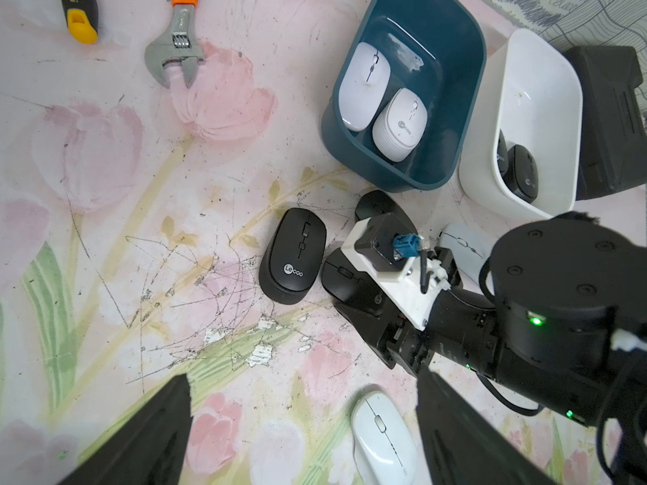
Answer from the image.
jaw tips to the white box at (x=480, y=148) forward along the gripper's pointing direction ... 31 cm
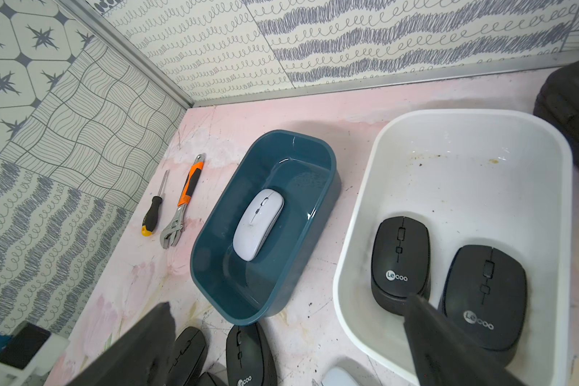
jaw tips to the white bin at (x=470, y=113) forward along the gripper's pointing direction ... 20 cm
